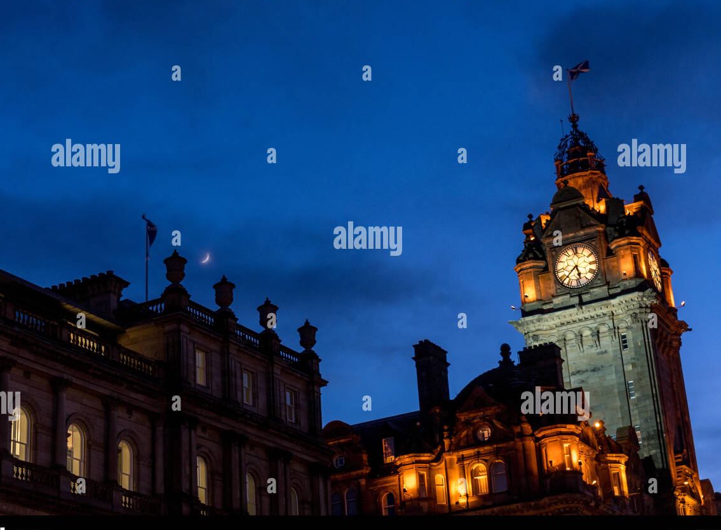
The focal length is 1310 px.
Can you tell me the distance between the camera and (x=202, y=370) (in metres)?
59.6

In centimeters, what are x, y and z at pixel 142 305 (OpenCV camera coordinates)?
(-993, 185, 5974)

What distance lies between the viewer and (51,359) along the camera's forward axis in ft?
164

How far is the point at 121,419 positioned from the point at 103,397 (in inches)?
62.7

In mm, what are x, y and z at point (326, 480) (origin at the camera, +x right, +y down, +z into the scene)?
(-1715, 11002, 66669)

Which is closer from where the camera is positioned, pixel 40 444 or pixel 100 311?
pixel 40 444

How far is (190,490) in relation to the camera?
5642cm

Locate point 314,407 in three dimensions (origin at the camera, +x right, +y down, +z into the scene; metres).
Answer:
(-2.38, 7.29, 67.06)

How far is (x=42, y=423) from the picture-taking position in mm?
49396

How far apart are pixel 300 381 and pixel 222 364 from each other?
6.75 meters

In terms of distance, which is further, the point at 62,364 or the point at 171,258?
the point at 171,258

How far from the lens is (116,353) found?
54.4m

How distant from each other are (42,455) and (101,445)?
376cm

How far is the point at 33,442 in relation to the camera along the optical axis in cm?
4880

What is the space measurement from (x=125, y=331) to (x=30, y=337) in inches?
424

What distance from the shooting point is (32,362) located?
49.1 meters

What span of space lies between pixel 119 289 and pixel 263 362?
26.2ft

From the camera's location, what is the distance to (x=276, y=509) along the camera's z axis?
203 feet

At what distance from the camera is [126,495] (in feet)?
172

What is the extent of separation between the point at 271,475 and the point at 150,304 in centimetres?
1023
